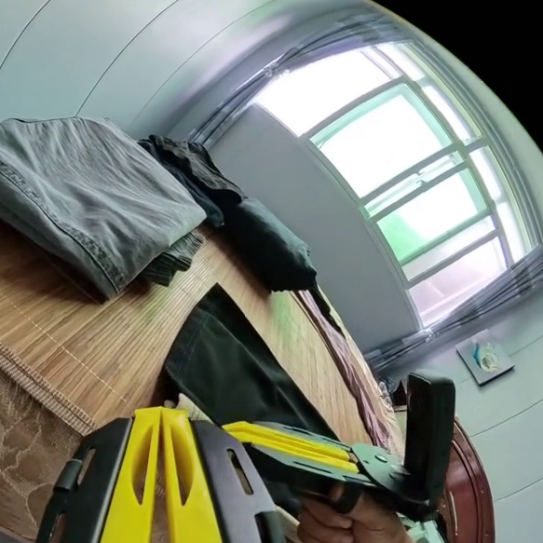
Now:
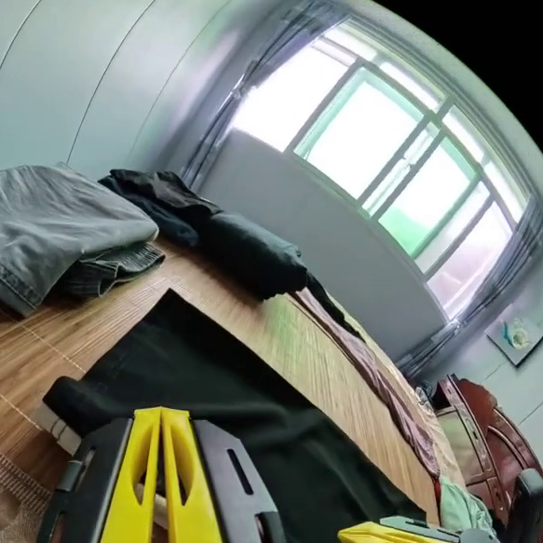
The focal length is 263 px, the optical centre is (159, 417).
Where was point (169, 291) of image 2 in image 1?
[216, 284]
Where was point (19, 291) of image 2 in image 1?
[111, 276]
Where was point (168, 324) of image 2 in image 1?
[220, 319]
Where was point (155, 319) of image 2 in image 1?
[210, 314]
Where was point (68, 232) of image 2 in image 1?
[144, 214]
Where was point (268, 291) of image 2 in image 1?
[278, 285]
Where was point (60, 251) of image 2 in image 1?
[149, 239]
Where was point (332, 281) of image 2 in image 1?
[318, 267]
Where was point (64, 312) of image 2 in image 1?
[137, 297]
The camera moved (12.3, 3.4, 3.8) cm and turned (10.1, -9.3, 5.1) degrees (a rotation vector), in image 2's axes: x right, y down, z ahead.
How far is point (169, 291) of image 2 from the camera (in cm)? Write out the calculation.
Same point in image 1: (216, 284)
Lens distortion: too large to triangulate
Depth by eye ≈ 35.8 cm
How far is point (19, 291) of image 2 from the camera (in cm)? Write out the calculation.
Same point in image 1: (111, 276)
Lens distortion: too large to triangulate
Depth by eye ≈ 22.4 cm
